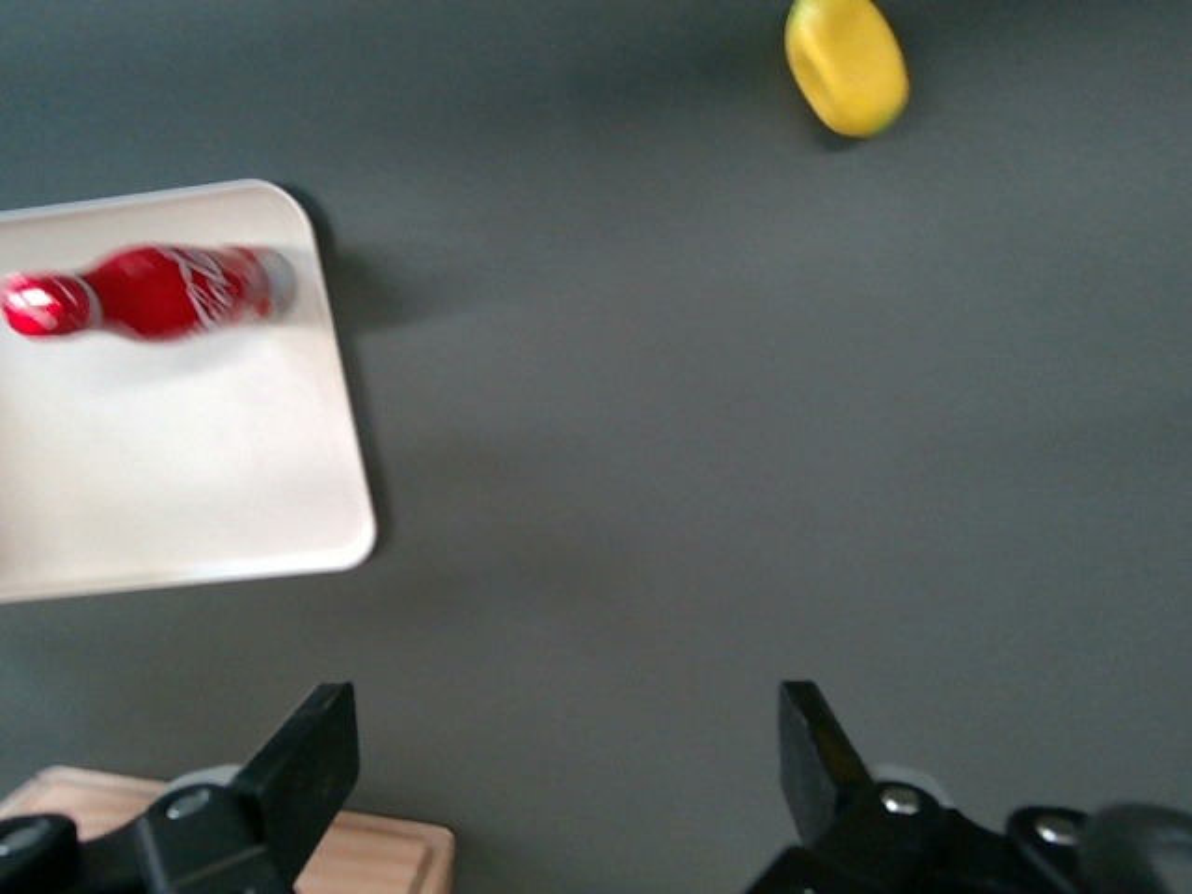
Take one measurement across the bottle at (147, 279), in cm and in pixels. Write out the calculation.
Real size: about 4.7 cm
Opposite edges: (147, 246), (147, 339)
Apparent size = 339 - 246 = 93 px
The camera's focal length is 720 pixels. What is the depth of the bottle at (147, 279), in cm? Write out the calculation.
Distance = focal length * real size / apparent size = 720 * 4.7 / 93 = 36.4 cm
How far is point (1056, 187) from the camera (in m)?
0.439
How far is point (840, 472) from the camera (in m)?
0.490
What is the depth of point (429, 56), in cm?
43.3
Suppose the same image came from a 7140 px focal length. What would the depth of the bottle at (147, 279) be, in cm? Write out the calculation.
Distance = focal length * real size / apparent size = 7140 * 4.7 / 93 = 360.8 cm
